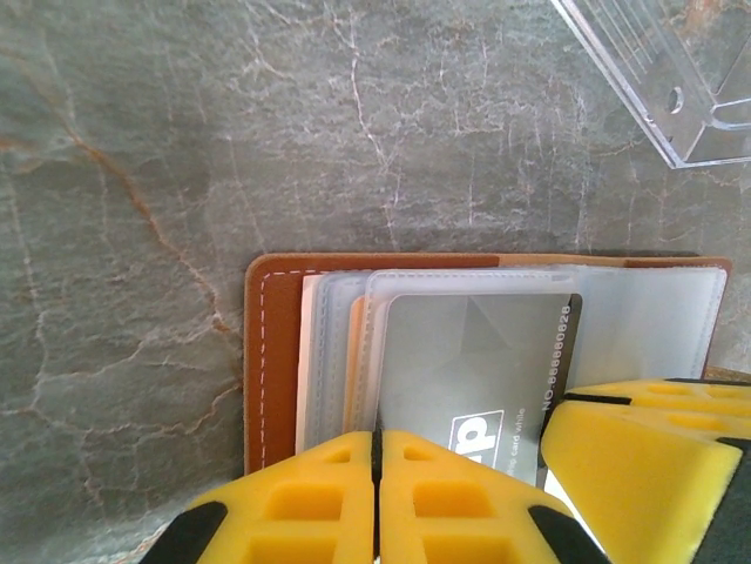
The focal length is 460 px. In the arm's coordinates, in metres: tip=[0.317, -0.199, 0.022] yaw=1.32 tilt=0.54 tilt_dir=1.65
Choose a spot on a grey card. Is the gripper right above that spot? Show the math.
Grey card: at (475, 364)
Spot straight below the gripper: (348, 424)
Gap right in the image ~ 0.026 m
Gap up in the image ~ 0.013 m
Image right, in the arm's axes = (cos(yaw), sin(yaw)) = (cos(1.32), sin(1.32)) = (0.248, 0.969)
Image up, in the arm's axes = (-sin(yaw), cos(yaw)) = (-0.969, 0.248)
Move = gap right * image right + gap up * image up = 0.026 * (0.248, 0.969) + 0.013 * (-0.969, 0.248) = (-0.006, 0.028) m
Goal = tip + move = (0.317, -0.199) + (-0.006, 0.028) = (0.311, -0.171) m
Distance to move = sqrt((-0.006)**2 + 0.028**2) = 0.029 m
Lined up (within 0.02 m)? 0.029 >= 0.02, so no
